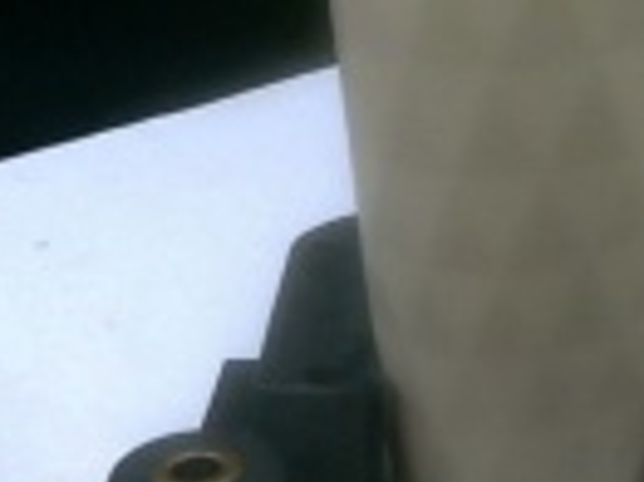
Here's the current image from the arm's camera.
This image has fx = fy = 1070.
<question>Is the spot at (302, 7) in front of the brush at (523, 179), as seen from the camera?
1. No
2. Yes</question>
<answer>1</answer>
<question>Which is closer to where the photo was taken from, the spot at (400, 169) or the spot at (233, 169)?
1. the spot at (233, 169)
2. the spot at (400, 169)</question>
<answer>2</answer>
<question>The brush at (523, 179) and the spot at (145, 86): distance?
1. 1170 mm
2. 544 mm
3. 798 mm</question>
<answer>1</answer>
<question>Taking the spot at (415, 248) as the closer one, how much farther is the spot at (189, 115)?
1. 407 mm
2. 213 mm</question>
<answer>1</answer>
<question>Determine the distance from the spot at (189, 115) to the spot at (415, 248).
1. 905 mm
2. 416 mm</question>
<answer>2</answer>
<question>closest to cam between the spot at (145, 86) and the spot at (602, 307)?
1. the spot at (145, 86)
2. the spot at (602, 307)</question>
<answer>2</answer>
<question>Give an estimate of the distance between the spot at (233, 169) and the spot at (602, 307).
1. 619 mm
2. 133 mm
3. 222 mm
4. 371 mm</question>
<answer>4</answer>
